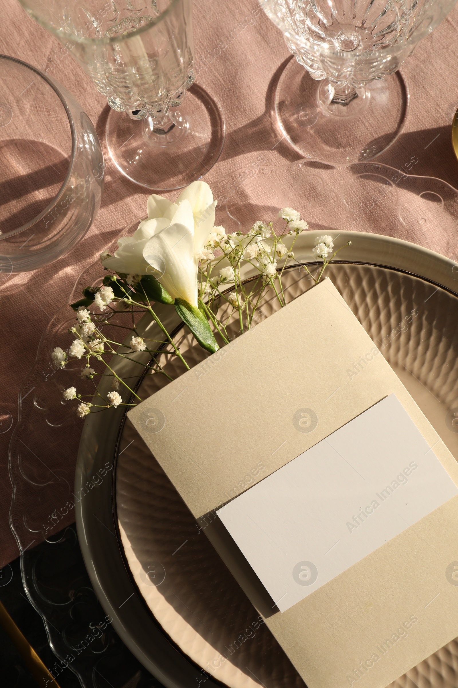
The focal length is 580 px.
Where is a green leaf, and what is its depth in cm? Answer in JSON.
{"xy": [196, 325], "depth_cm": 25.8}
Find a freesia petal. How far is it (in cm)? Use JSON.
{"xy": [174, 261], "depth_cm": 24.5}
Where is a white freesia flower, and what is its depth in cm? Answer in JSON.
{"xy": [181, 239], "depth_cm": 24.2}
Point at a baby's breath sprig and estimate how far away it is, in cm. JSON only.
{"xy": [209, 302], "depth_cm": 27.3}
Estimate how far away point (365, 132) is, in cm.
36.2
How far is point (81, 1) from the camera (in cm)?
32.9
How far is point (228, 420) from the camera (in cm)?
26.1
